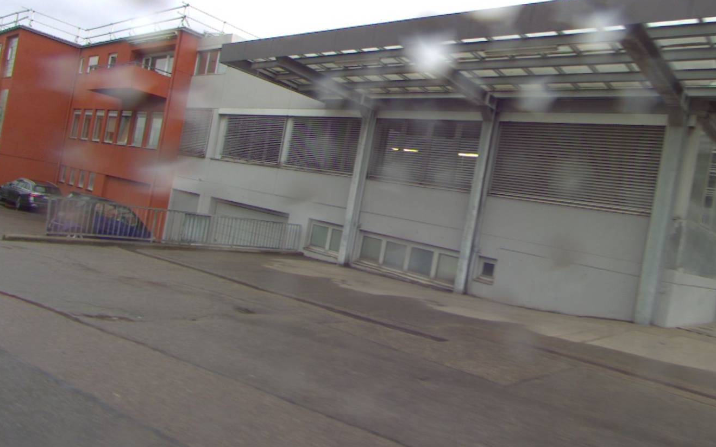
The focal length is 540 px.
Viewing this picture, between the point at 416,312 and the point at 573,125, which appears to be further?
the point at 573,125

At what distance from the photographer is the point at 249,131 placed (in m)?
24.8

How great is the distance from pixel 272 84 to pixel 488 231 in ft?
27.2

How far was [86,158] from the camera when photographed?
3209 centimetres

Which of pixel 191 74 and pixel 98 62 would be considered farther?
pixel 98 62

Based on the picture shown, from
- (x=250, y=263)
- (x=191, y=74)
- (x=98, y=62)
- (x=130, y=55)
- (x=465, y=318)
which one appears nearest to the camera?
(x=465, y=318)

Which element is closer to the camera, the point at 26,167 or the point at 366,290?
the point at 366,290

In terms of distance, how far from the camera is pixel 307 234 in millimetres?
18760

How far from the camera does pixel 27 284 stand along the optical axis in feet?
25.7

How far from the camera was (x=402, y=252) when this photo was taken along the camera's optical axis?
15.7m

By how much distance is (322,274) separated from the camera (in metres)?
14.4

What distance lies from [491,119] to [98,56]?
27.3 meters

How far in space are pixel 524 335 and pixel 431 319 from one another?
1.53 m

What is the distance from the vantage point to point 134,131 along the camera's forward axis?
92.7 ft

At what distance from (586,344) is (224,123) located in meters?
19.1

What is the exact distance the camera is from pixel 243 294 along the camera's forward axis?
9.08 metres

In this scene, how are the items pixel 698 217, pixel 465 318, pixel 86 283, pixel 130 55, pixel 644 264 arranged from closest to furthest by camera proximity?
pixel 86 283 → pixel 465 318 → pixel 644 264 → pixel 698 217 → pixel 130 55

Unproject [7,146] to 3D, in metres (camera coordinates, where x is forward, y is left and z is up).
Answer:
(32.65, 19.40, 4.16)

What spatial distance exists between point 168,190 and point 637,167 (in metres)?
20.9

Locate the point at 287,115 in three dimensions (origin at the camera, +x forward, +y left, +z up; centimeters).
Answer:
(2029, 256, 385)

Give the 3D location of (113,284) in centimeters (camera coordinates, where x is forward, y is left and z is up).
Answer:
(850, 360, -88)

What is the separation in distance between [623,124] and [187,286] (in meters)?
9.40

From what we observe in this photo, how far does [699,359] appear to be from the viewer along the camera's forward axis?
771 cm
